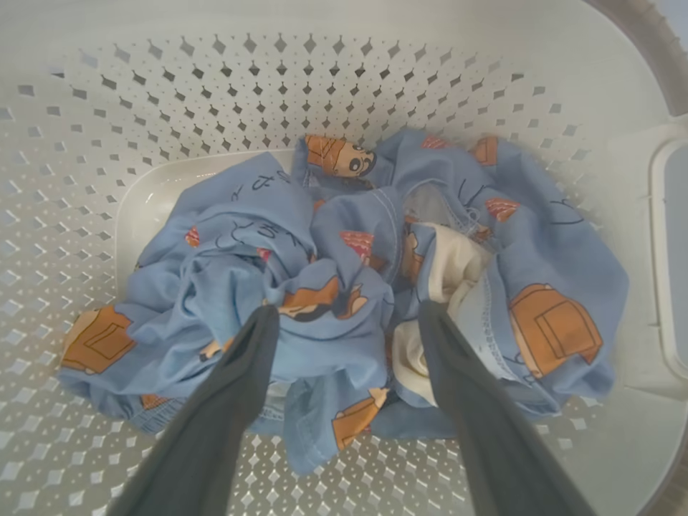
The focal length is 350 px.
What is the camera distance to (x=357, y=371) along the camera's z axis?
0.446 ft

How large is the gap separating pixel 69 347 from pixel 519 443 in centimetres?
19.2

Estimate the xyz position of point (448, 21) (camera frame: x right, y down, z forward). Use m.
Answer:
(0.041, -0.093, 0.134)

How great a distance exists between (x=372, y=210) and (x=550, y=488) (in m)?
0.14

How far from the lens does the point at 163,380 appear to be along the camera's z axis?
0.16m

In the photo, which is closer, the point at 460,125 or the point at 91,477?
the point at 91,477

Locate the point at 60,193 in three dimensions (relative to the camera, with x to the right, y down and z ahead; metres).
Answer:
(-0.130, -0.030, 0.163)

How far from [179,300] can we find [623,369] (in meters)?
0.20

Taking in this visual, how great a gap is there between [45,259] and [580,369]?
22.6 centimetres

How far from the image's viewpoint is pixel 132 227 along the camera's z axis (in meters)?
0.22

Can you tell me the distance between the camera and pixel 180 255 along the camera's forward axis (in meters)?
0.17

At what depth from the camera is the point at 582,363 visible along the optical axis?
0.420 ft

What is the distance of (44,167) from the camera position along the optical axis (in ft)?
0.50

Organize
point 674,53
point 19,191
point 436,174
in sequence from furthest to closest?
1. point 436,174
2. point 19,191
3. point 674,53

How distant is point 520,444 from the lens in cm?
6.0

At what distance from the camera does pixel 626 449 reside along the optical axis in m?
0.14

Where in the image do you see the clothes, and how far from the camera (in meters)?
(331, 244), 0.145 meters

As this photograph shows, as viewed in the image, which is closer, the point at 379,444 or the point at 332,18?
the point at 332,18
